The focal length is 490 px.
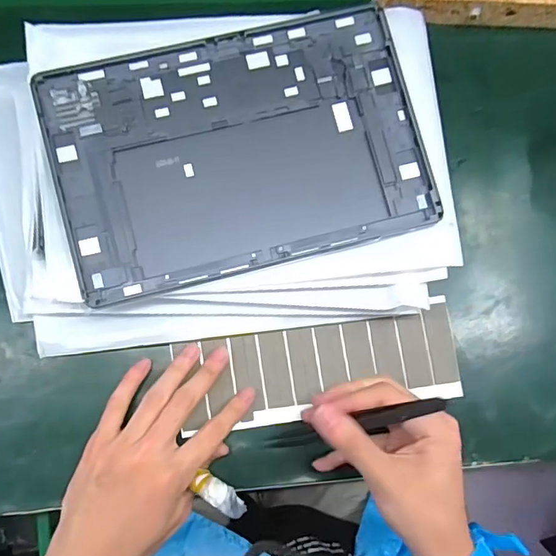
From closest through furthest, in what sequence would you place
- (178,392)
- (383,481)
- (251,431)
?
(383,481)
(178,392)
(251,431)

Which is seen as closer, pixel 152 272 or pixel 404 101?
pixel 152 272

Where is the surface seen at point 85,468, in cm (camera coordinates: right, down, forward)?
(-13.3, 13.2, 31.1)

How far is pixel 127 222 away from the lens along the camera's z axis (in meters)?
0.337

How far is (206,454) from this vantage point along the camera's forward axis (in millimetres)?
315

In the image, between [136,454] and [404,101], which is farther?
[404,101]

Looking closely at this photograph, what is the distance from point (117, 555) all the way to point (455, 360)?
0.936 ft

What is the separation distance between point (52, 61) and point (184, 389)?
249 millimetres

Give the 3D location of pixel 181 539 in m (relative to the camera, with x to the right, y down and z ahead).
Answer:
(-0.100, 0.267, 0.459)

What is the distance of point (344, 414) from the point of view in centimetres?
30.5

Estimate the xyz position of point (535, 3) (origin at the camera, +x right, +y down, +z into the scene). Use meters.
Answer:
(0.205, -0.216, 0.450)

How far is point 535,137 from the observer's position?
17.97 inches

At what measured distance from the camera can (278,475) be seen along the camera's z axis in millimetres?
350

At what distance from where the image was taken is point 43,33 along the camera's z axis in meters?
0.361

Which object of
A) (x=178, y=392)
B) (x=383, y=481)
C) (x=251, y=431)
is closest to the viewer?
(x=383, y=481)

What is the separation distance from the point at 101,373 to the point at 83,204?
12.6 centimetres

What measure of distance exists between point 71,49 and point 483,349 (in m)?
0.381

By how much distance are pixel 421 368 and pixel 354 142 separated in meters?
0.176

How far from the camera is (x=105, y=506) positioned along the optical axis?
0.293 metres

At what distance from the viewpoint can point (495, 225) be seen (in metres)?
0.426

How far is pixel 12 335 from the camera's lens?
1.133ft

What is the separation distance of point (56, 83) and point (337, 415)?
295 millimetres
